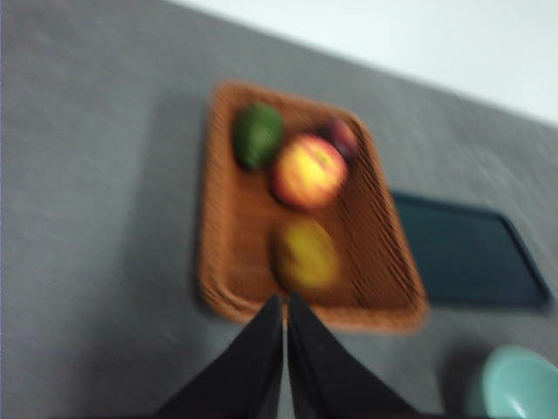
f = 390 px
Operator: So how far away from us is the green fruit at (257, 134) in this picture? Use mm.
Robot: 408 mm.
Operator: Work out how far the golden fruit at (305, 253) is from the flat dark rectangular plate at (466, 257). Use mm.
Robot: 264 mm.
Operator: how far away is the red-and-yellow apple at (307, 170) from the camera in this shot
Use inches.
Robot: 15.0 in.
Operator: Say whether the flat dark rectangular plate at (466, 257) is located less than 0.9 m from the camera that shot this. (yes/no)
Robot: Yes.
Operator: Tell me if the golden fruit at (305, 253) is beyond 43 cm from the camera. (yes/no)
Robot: No.
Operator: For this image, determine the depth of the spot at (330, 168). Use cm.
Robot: 38.9 cm.
